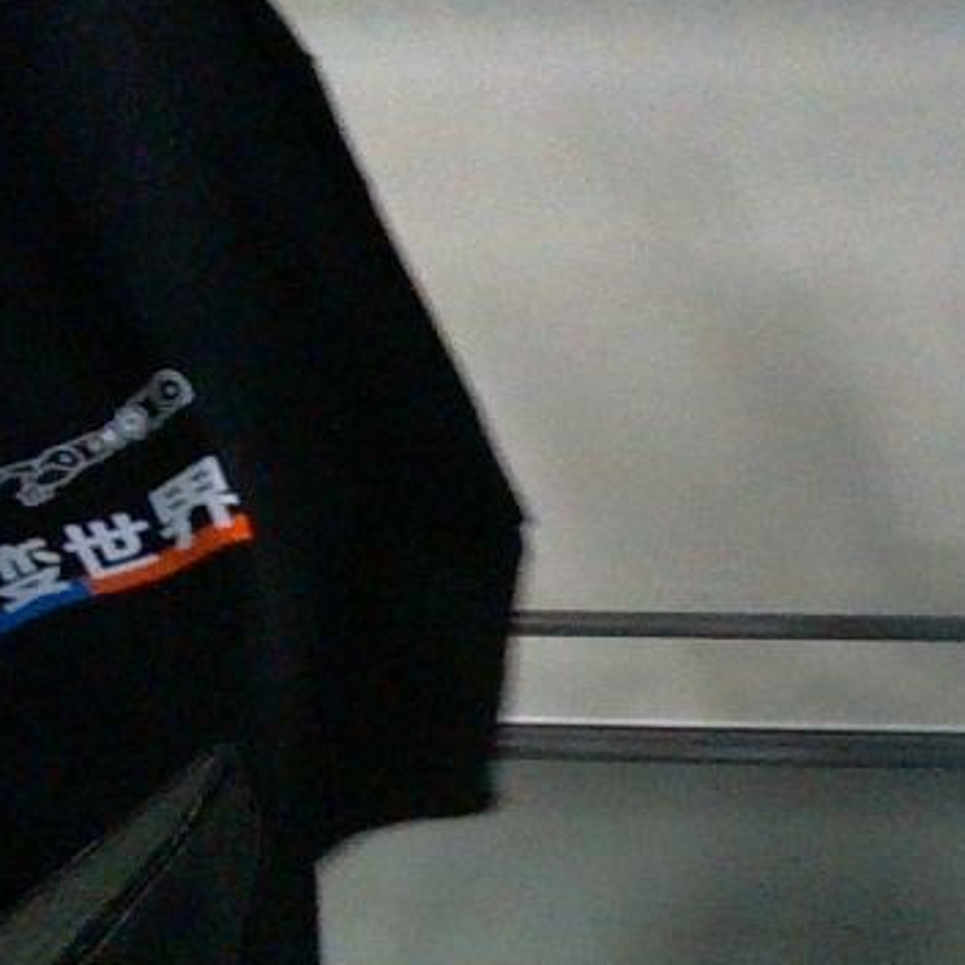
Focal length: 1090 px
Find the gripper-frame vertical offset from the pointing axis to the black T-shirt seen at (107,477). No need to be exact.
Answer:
down by 11 cm
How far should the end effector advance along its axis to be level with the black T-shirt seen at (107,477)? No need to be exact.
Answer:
26 cm
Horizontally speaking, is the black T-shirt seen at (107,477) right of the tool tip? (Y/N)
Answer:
N
